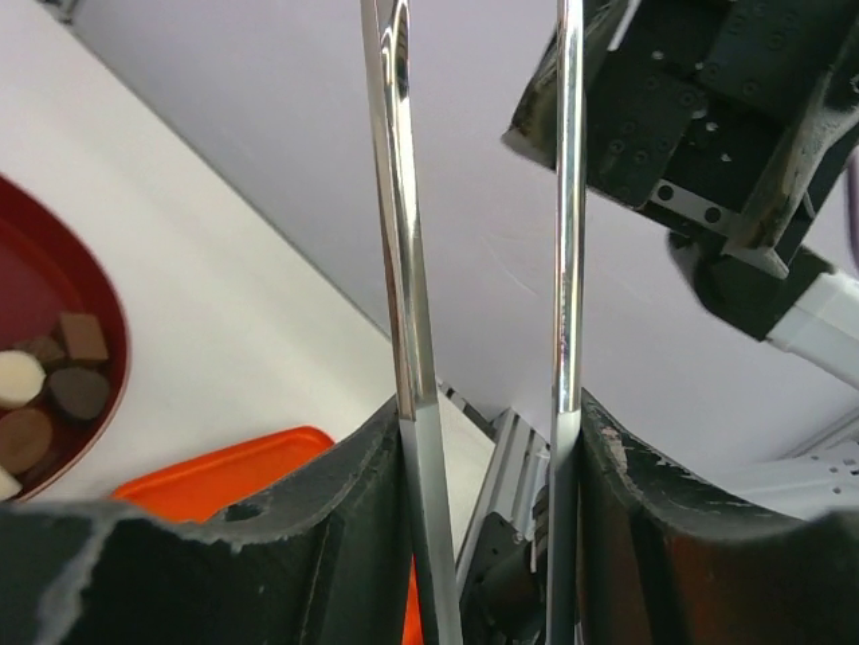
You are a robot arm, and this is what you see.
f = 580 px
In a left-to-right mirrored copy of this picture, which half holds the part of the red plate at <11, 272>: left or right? right
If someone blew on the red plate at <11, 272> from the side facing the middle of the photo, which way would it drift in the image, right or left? left
